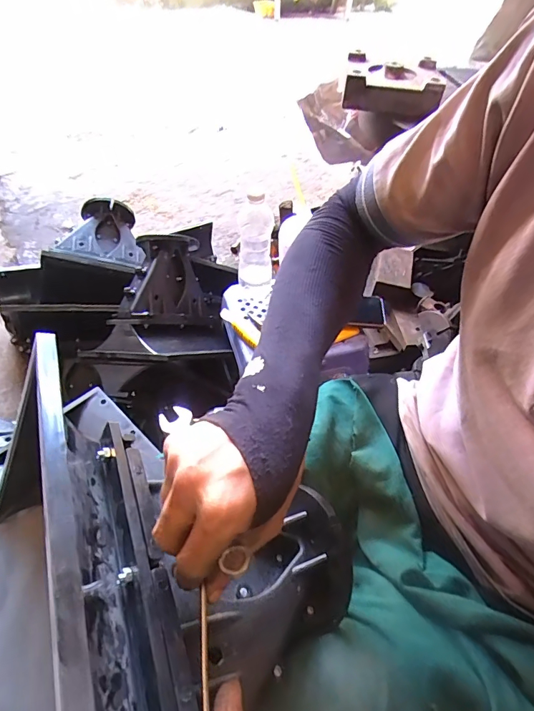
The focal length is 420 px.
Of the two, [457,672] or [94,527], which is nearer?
[94,527]

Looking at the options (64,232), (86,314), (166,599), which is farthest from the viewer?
(64,232)

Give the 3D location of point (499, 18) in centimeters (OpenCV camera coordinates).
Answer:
(49.0, -71.0, 88.8)

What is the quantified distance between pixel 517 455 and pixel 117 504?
0.279m

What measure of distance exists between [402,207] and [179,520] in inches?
10.75

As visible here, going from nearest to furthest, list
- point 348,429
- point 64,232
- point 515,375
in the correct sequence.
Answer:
point 515,375
point 348,429
point 64,232

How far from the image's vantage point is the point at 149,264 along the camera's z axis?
2.445ft

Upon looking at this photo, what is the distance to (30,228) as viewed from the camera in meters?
1.470

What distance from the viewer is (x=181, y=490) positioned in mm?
226

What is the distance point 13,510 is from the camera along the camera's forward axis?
343mm

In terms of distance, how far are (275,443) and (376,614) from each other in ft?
0.670

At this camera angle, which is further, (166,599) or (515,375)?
(515,375)

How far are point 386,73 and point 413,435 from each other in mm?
595

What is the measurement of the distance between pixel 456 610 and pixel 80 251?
0.879 meters

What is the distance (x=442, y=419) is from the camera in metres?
0.407

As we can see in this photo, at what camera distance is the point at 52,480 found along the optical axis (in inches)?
9.90

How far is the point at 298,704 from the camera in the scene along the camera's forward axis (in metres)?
0.280

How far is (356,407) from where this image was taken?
18.18 inches

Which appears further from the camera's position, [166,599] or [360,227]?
[360,227]

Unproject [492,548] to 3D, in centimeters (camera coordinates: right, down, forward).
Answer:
(19.1, 16.3, 35.8)

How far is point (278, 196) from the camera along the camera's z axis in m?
1.634

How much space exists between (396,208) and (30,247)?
1.334 metres

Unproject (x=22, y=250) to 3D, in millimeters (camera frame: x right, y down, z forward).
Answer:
(-767, -329, 1324)
